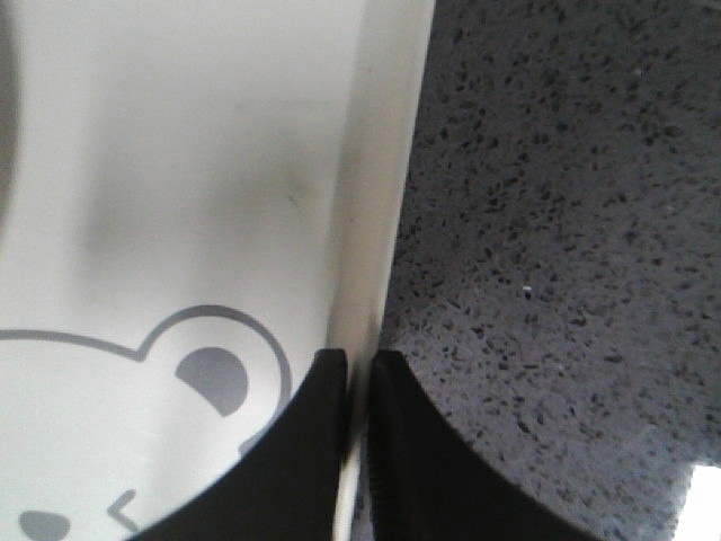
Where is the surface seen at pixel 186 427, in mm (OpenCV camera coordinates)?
(-48, 48, 154)

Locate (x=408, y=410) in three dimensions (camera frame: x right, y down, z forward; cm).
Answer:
(0.8, 2.5, 9.0)

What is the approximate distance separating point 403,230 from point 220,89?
0.192 ft

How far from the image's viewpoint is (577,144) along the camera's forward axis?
14.3 centimetres

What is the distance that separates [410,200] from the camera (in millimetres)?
145

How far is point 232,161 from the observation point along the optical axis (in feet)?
0.471

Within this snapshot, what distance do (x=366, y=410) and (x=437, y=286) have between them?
4.3 cm

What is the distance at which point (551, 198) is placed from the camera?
14.5 centimetres

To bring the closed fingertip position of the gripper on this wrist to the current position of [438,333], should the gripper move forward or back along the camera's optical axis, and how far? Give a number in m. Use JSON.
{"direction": "forward", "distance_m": 0.029}

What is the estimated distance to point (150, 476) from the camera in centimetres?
15.6

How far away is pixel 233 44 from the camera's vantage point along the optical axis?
0.138 meters

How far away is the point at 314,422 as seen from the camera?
3.41 inches

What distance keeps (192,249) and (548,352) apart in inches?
3.86

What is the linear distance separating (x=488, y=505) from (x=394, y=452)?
1.7cm

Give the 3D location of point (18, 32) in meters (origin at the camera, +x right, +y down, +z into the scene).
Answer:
(-0.083, -0.054, 0.137)

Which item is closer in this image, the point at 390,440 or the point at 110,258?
the point at 390,440

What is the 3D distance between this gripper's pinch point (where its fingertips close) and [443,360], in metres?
0.037

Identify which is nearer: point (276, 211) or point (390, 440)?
point (390, 440)

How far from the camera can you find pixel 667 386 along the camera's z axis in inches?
5.94

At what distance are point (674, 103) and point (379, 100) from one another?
0.243 ft

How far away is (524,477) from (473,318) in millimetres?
47

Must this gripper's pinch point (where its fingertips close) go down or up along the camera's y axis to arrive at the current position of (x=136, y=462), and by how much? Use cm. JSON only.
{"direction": "down", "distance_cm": 2.7}

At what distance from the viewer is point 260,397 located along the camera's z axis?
6.01 inches

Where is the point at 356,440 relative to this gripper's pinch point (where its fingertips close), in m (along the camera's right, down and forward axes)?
(-0.001, 0.012, 0.007)

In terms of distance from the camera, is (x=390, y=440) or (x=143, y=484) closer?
(x=390, y=440)
